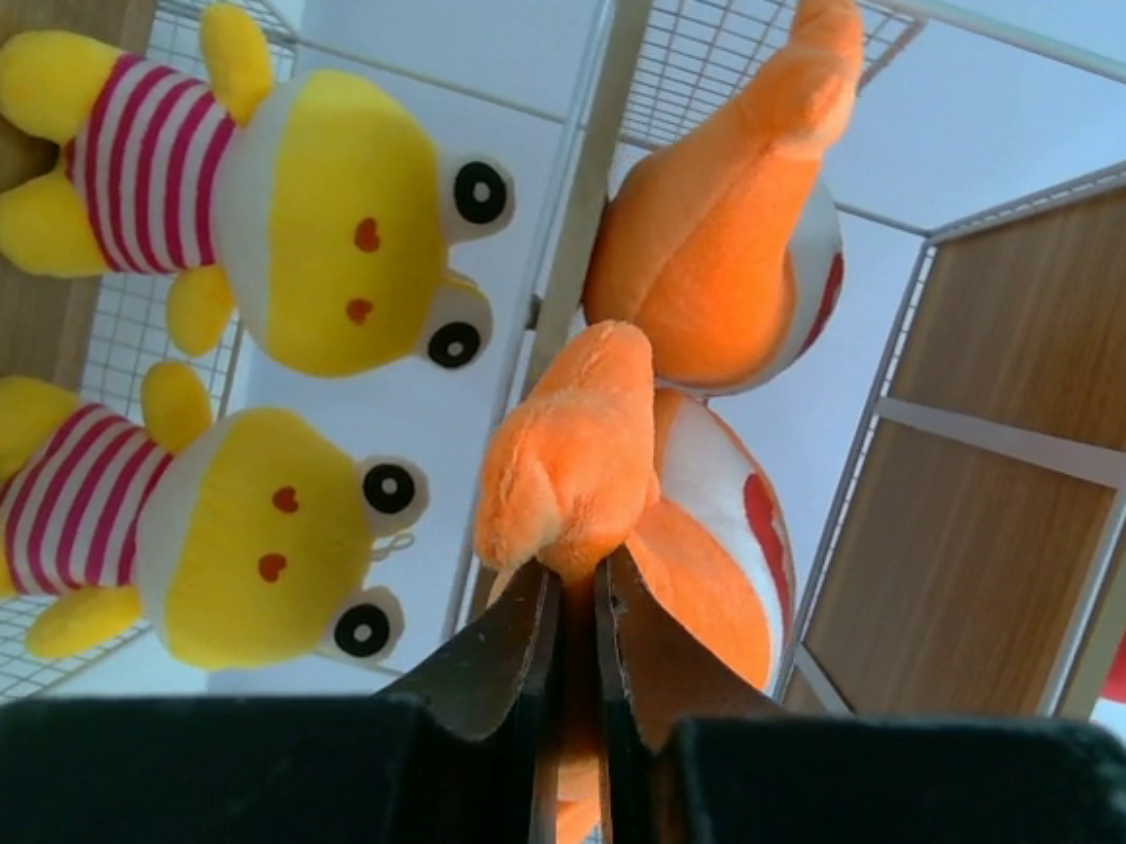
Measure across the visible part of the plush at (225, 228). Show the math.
Real size ≈ 12.2 cm
Endpoints: (171, 335), (305, 74)
Size in the image = √((305 − 171)² + (335 − 74)²) = 293 px
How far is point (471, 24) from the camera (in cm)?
53.5
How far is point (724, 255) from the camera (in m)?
0.188
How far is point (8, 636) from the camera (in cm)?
34.2
